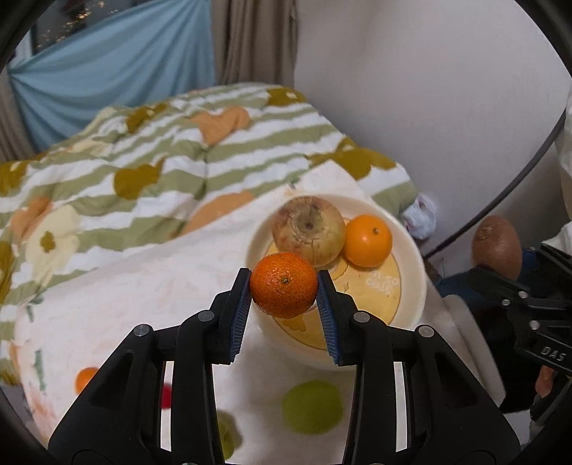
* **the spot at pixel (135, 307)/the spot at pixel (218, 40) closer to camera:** the spot at pixel (135, 307)
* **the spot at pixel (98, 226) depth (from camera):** 17.3in
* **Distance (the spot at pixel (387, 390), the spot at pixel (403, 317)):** 7.4in
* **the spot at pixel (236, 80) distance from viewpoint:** 42.3in
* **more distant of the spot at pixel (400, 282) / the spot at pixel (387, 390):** the spot at pixel (400, 282)
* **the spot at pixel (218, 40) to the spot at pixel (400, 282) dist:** 50.9in
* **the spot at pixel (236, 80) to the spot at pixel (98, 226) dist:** 41.9in
